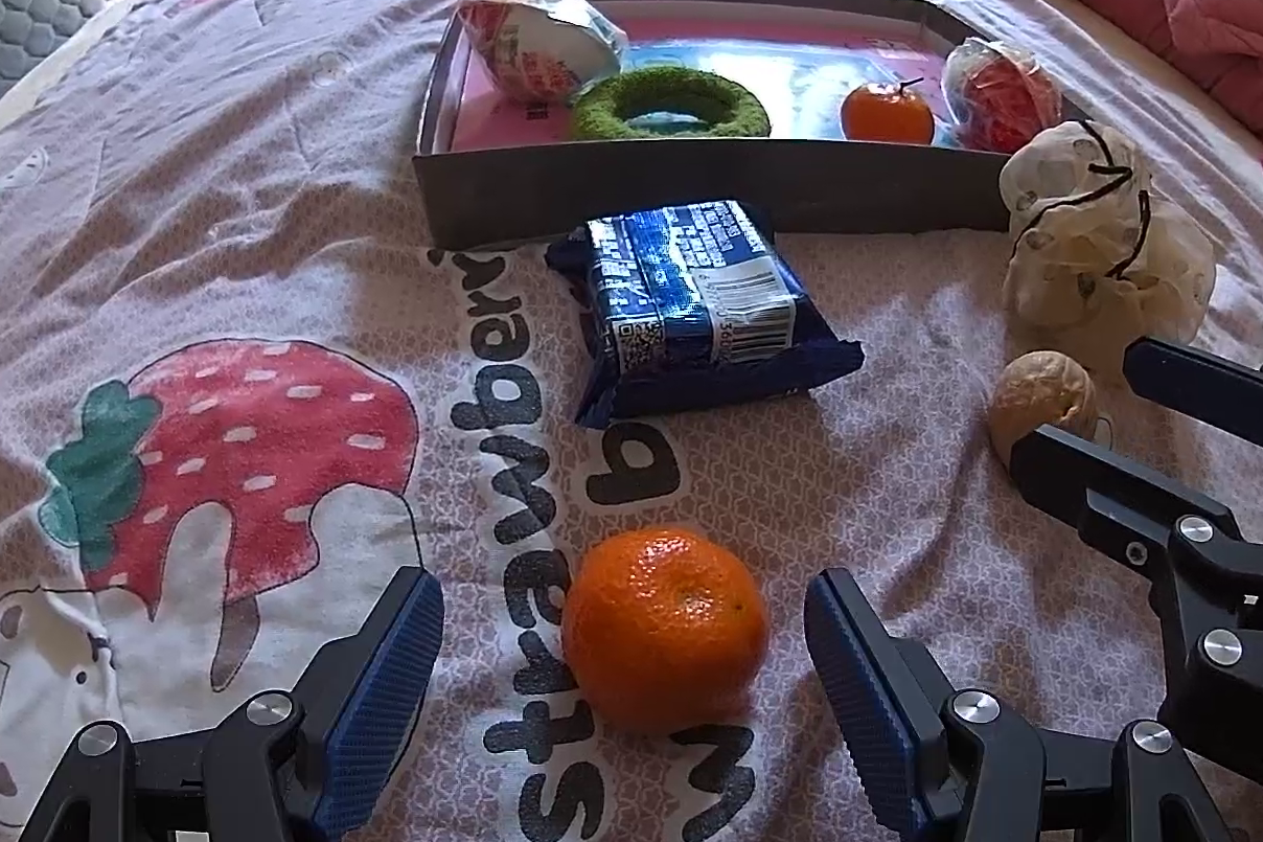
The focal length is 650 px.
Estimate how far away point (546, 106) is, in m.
0.256
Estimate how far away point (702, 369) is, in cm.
14.9
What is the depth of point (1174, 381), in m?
0.132
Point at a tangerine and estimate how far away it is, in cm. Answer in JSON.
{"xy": [666, 614], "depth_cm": 10.7}
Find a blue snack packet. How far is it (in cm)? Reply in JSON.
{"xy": [694, 317], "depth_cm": 14.4}
